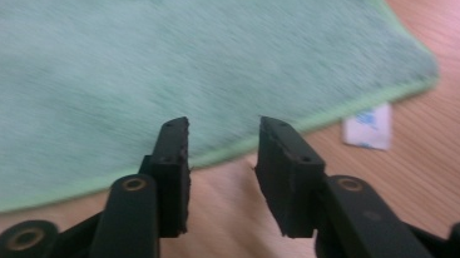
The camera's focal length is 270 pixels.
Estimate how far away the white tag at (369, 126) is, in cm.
13.2
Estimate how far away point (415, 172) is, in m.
0.125
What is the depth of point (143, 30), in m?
0.167
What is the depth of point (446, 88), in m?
0.142
